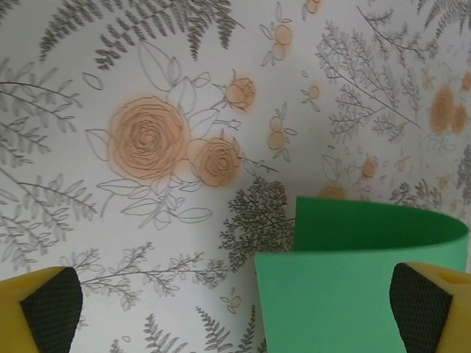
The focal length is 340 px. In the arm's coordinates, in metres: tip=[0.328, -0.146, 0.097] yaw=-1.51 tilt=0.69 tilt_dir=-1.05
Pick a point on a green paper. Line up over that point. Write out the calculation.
Green paper: at (326, 312)
Where the gripper would land: (128, 205)
Error right in the image: about 0.072 m
Error up in the image: about -0.052 m
Image right, in the arm's axes = (cos(yaw), sin(yaw)) = (cos(-1.51), sin(-1.51)) = (0.061, -0.998)
Image up, in the arm's axes = (-sin(yaw), cos(yaw)) = (0.998, 0.061)
Move = error right * image right + error up * image up = 0.072 * (0.061, -0.998) + (-0.052) * (0.998, 0.061) = (-0.048, -0.075) m
New position = tip + move = (0.328, -0.146) + (-0.048, -0.075) = (0.280, -0.221) m
Distance to move = sqrt((-0.048)^2 + (-0.075)^2) = 0.089 m
Lined up before moving (within 0.02 m)? 0.089 >= 0.02, so no
